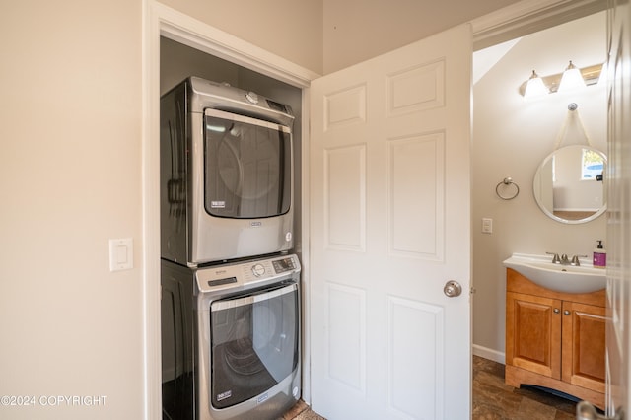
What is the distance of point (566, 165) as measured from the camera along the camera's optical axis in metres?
2.17

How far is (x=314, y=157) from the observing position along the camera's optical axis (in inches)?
69.3

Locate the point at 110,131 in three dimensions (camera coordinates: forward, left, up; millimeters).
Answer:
(1049, 749, 287)

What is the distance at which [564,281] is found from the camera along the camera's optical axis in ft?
5.97

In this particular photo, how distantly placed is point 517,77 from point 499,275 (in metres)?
1.63

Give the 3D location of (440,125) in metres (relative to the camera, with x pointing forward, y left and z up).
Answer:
(1.25, -0.54, 0.37)

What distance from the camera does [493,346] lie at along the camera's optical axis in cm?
246

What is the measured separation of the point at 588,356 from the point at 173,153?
279cm

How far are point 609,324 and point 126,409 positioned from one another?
1.57 metres

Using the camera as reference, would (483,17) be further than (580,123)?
No

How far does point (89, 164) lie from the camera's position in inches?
39.7

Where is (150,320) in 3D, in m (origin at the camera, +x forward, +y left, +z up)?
(1.13, 0.65, -0.44)

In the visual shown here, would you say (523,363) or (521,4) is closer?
(521,4)

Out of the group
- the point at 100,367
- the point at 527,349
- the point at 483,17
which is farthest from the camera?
the point at 527,349

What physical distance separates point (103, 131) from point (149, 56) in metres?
0.35

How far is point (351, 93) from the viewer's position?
61.7 inches

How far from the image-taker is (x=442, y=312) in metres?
1.25

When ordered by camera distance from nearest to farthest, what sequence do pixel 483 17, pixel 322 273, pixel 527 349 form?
1. pixel 483 17
2. pixel 322 273
3. pixel 527 349

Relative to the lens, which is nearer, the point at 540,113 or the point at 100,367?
the point at 100,367

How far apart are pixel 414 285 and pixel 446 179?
50cm

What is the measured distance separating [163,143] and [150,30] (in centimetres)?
62

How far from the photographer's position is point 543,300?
1.98 metres

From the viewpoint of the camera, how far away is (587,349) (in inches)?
72.0
